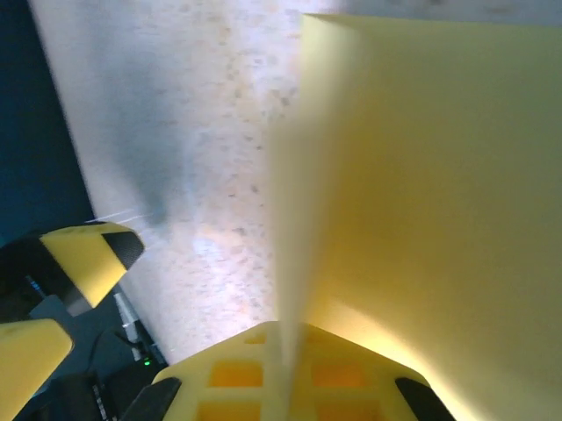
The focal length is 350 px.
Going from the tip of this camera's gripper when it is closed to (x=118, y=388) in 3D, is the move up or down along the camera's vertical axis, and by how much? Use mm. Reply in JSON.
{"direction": "down", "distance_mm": 182}

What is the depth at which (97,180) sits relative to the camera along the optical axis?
0.467m

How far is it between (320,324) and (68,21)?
36.4 centimetres

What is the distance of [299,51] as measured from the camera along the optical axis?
92 millimetres

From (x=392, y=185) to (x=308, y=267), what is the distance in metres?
0.048

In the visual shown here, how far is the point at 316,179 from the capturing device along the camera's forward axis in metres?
0.101

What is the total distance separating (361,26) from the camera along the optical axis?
0.245ft

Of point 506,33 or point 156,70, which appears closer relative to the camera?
point 506,33

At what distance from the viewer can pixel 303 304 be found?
0.420 ft

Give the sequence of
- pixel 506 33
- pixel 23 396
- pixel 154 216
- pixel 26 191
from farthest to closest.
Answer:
1. pixel 26 191
2. pixel 154 216
3. pixel 23 396
4. pixel 506 33

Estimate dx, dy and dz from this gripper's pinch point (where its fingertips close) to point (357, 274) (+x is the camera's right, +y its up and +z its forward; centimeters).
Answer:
(2.0, 1.7, 0.6)

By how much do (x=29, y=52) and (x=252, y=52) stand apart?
1.897 feet

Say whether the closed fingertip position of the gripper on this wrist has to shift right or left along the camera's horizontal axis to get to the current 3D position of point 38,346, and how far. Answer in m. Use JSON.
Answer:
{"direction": "left", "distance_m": 0.089}

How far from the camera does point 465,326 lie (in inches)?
2.97

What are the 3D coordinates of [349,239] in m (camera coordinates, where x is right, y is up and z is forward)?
(0.019, -0.007, 0.098)

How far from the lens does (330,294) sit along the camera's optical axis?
0.368 feet

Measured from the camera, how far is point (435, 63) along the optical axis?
64 millimetres

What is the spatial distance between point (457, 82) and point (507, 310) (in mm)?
45

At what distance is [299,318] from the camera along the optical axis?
0.436ft

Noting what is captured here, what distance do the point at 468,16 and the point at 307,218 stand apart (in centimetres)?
6.8

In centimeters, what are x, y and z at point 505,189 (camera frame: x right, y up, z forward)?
(4.0, 0.4, 6.1)

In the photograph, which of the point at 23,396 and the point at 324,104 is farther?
the point at 23,396

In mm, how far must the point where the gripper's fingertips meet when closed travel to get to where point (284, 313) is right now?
49

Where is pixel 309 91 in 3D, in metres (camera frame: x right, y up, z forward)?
(0.007, 0.033, 0.093)

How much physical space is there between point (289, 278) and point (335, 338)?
0.174ft

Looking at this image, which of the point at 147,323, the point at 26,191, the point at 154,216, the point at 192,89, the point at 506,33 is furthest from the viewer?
the point at 26,191

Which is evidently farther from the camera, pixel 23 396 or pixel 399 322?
pixel 23 396
